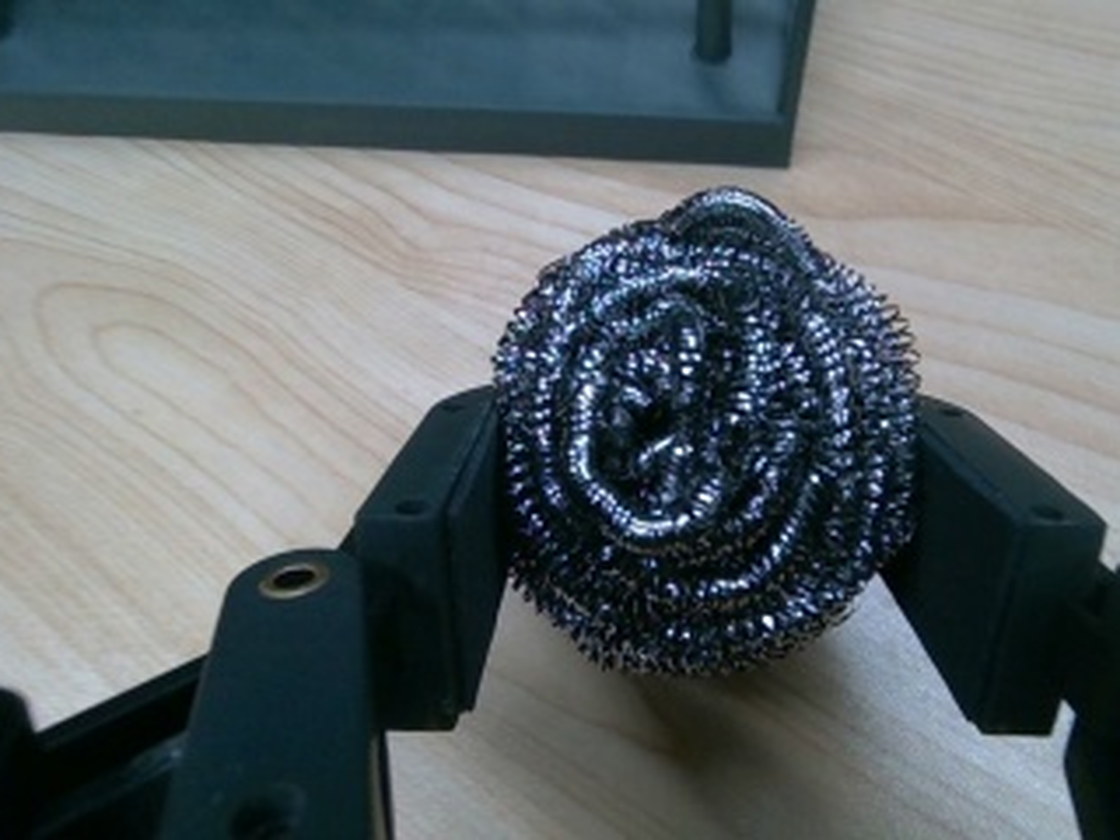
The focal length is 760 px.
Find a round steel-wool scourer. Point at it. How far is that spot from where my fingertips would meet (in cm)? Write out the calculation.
Where the fingertips would meet: pixel (692, 464), depth ≈ 11.2 cm
Round steel-wool scourer: pixel (708, 358), depth ≈ 8.0 cm
Ahead = object depth - fingertip depth = 8.0 - 11.2 = -3.2 cm
Right of the fingertips ≈ -0.1 cm
Down from the fingertips ≈ -1.3 cm
Total distance = sqrt(ahead^2 + right^2 + down^2) = sqrt((-3.2)^2 + (-0.1)^2 + (-1.3)^2) = 3.5 cm
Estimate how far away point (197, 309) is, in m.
0.17
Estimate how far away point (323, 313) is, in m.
0.16
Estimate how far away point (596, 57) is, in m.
0.18
